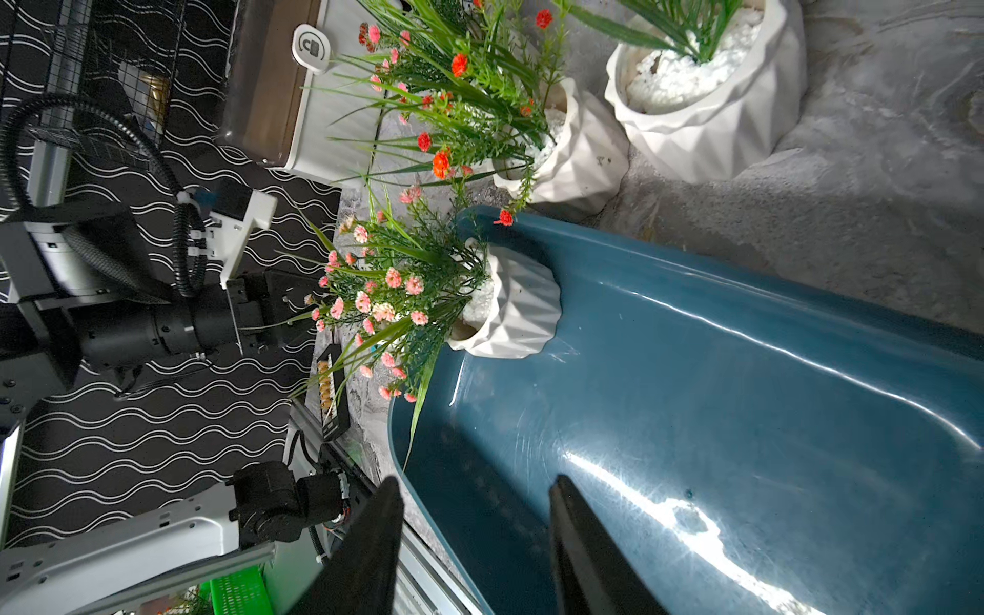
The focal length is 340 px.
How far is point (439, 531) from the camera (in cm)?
28.0
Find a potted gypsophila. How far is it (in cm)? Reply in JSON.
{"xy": [729, 107], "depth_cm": 17.3}
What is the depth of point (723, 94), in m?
0.17
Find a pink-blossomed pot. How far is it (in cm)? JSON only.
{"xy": [517, 329], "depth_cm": 27.0}
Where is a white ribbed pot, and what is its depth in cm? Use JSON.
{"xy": [702, 142], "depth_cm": 19.1}
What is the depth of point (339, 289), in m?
0.27
